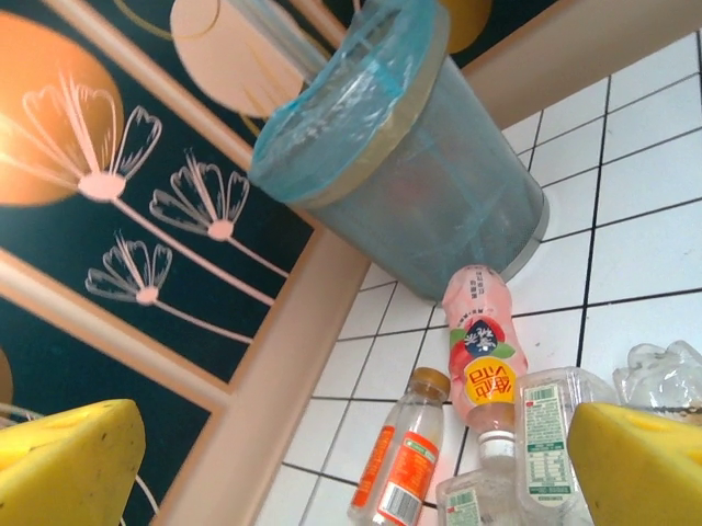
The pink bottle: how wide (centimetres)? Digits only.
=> 6.6
